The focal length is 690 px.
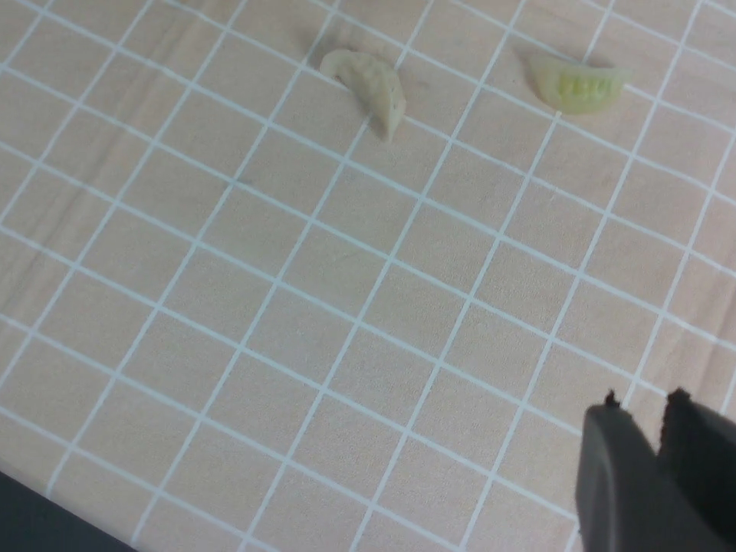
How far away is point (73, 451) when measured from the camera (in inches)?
13.68

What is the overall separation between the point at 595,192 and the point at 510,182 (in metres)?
0.049

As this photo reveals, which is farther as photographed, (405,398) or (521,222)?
(521,222)

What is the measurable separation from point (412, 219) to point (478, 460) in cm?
13.5

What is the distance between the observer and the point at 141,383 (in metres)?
0.358

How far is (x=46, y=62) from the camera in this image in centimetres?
40.2

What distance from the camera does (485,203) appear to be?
395mm

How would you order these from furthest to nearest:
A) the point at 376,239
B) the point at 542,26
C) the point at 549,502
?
the point at 542,26 → the point at 376,239 → the point at 549,502

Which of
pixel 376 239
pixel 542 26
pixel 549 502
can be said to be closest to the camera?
pixel 549 502

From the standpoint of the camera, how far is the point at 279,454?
13.90 inches

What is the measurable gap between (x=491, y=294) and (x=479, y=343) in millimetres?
28

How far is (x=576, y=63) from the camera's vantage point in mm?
416

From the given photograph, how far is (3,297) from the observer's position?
365 mm

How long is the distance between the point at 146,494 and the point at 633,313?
0.898 ft

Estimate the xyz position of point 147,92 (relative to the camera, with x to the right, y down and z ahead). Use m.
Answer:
(-0.126, -0.105, 0.400)

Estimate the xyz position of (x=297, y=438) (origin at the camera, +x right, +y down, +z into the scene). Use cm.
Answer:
(-3.6, 8.3, 35.5)

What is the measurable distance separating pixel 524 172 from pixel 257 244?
15.8cm

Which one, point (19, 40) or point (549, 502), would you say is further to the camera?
point (19, 40)

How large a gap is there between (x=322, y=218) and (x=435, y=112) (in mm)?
93

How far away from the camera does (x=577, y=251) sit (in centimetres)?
39.1

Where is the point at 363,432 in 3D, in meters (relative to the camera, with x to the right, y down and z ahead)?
(-0.003, 0.081, 0.358)

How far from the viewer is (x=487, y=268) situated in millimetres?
385

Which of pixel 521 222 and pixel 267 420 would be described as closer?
pixel 267 420
